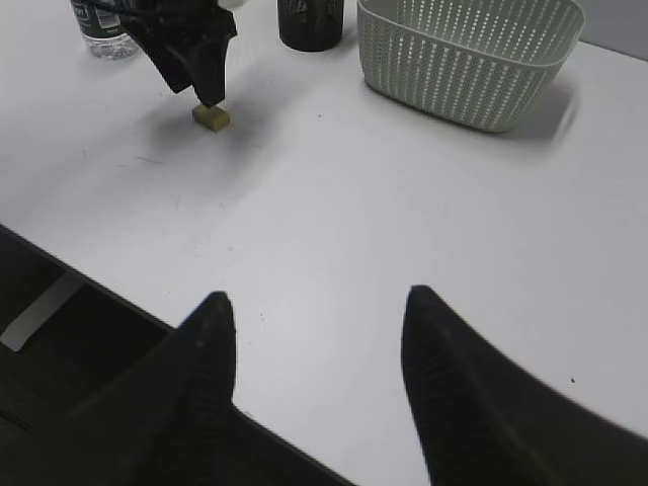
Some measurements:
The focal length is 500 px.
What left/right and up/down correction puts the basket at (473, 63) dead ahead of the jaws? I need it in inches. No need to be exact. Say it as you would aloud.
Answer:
Six inches right, one inch up
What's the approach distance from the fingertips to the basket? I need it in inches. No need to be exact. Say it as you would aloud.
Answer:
Fourteen inches
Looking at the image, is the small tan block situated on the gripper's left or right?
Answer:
Left
